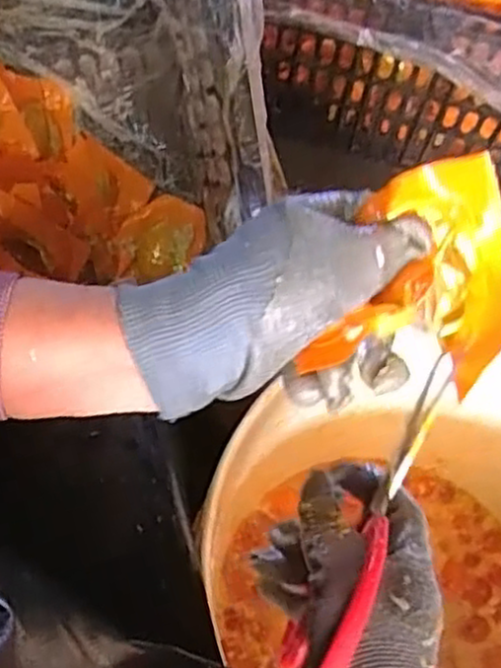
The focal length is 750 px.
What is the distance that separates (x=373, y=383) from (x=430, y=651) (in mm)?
118

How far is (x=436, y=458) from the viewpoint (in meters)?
0.646

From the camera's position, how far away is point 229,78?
48.6cm

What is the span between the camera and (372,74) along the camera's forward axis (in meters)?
0.880

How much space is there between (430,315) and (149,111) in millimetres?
424

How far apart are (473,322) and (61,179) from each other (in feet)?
1.375

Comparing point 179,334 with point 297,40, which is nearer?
point 179,334

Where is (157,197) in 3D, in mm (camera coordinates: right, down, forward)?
(-88, -122, 702)

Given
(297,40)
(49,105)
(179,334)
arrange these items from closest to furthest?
(179,334), (49,105), (297,40)

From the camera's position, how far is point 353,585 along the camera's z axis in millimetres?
298

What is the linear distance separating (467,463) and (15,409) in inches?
16.92

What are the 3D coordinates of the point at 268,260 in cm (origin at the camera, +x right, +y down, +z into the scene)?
(0.6, -2.8, 30.7)

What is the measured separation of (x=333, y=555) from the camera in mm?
310

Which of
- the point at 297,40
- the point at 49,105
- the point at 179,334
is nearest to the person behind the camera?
the point at 179,334

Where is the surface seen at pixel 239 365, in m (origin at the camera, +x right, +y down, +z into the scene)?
(-0.005, 0.014, 0.310)

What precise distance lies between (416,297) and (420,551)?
0.366 ft

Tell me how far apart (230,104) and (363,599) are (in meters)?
0.328

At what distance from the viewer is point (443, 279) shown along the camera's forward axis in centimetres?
34.9

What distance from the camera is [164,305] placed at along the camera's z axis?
30.1 centimetres

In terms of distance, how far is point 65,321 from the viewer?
0.293 m

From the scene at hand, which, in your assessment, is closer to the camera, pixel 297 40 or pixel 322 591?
pixel 322 591

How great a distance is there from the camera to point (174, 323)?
29.7cm
